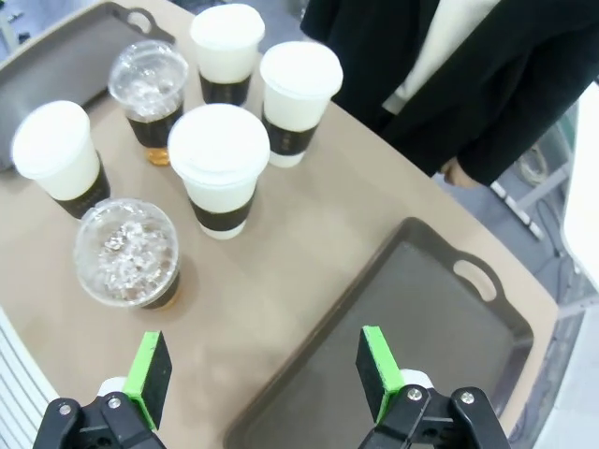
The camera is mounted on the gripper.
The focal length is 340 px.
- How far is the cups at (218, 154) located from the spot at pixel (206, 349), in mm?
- 223 mm
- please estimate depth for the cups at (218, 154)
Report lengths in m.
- 0.269 m
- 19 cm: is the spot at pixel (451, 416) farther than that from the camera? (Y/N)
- N
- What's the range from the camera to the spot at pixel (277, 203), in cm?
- 45.3 cm
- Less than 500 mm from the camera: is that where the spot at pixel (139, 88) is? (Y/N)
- Y
